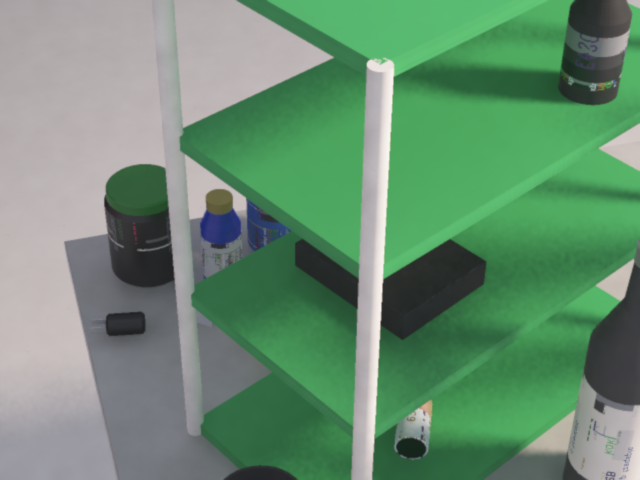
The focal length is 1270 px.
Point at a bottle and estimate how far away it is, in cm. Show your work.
Position in the image: (220, 232)
Edges: (201, 234), (240, 232)
Size in the image = sqrt((240 - 201)^2 + (234 - 232)^2) = 39 px
Real size ≈ 4.3 cm
Depth = focal length * real size / size in the image = 1270 * 4.3 / 39 = 140.0 cm
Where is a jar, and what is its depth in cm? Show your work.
Position in the image: (139, 225)
Edges: (133, 165), (143, 286)
Size in the image = sqrt((143 - 133)^2 + (286 - 165)^2) = 121 px
Real size ≈ 13.7 cm
Depth = focal length * real size / size in the image = 1270 * 13.7 / 121 = 143.8 cm
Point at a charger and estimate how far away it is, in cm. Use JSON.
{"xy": [121, 324], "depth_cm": 138.7}
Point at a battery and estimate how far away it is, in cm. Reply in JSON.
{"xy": [414, 433], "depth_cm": 123.1}
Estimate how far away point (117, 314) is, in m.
1.397
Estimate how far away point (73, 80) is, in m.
3.221
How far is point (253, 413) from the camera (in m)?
1.294
